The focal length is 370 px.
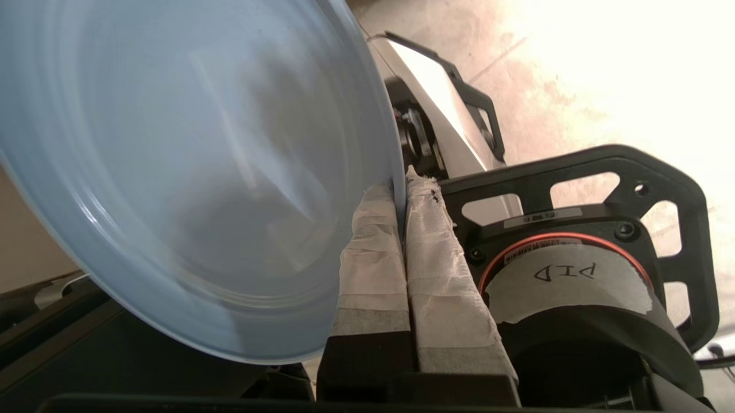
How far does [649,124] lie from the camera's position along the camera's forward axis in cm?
94.5

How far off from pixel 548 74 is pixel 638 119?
10.19 inches

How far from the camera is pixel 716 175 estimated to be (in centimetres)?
95.0

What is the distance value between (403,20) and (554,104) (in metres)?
0.46

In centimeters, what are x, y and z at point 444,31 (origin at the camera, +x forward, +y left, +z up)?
(97.5, -19.4, 46.4)

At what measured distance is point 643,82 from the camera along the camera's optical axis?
0.92 m

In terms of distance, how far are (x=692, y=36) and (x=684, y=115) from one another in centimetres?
18.2

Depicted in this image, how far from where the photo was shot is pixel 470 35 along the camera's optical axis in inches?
37.94

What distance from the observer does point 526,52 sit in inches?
37.27

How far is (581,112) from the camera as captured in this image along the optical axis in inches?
38.22

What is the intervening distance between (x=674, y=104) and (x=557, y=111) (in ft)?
0.89

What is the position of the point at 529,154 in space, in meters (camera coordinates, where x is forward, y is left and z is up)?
(1.051, -0.451, 0.150)

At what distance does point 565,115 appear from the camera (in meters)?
0.98

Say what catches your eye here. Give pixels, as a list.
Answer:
- light-blue plate (189,167)

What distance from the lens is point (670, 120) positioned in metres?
0.93
